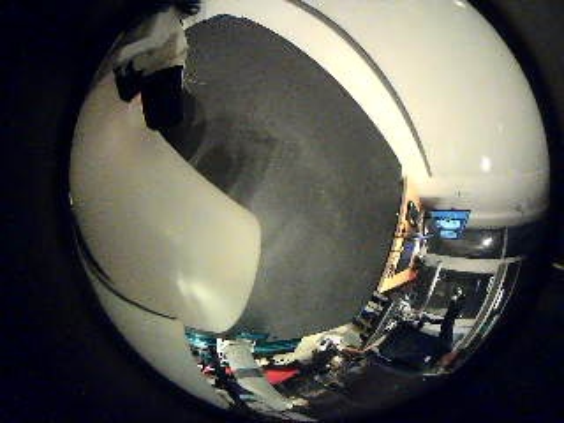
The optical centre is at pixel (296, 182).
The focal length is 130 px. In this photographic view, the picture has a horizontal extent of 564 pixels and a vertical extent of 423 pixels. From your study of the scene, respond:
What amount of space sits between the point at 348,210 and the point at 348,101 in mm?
409

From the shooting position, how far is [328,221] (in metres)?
0.358

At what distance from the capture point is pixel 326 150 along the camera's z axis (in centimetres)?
37.7

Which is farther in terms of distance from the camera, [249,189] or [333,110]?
[333,110]

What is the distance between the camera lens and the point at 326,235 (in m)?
0.350

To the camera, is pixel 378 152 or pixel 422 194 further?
pixel 422 194

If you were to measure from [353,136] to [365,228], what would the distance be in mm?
335

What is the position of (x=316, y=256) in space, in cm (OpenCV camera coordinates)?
(3.2, 20.8, 32.7)

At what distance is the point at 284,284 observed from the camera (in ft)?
0.895

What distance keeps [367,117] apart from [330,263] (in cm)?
58.7

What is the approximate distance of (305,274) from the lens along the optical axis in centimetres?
30.6

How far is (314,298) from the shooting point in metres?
0.310

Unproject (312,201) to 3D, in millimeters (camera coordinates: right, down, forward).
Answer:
(22, 58, 336)

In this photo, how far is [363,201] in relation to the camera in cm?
45.0

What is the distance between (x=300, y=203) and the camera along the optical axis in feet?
1.044

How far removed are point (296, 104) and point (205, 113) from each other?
23.3 cm

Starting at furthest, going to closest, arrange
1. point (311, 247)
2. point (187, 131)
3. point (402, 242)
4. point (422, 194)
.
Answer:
point (422, 194) > point (402, 242) > point (311, 247) > point (187, 131)

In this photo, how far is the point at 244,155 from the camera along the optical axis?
0.856 feet

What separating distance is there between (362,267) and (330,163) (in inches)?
16.14

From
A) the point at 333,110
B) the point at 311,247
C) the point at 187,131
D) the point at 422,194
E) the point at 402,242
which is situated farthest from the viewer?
the point at 422,194

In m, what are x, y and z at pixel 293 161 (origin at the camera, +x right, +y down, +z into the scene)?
(-0.026, -0.042, 0.320)

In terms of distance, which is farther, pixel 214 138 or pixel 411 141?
pixel 411 141

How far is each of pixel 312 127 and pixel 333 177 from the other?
0.498 feet
